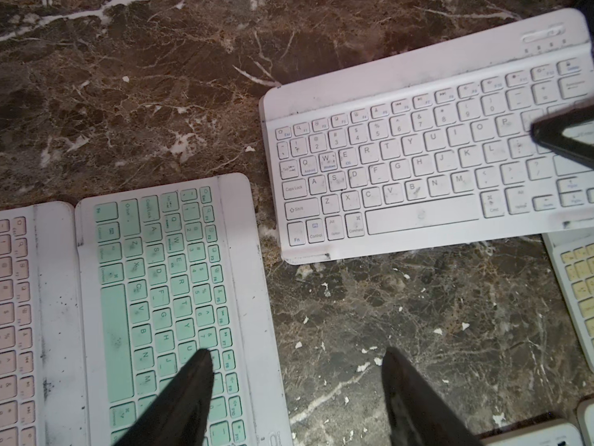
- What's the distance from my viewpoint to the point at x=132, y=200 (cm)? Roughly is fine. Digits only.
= 23
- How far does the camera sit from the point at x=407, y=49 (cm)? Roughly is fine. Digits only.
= 30
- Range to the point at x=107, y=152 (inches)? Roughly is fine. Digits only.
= 10
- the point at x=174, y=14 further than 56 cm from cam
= no
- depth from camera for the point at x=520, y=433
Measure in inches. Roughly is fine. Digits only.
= 10
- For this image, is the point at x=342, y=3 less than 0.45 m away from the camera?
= yes
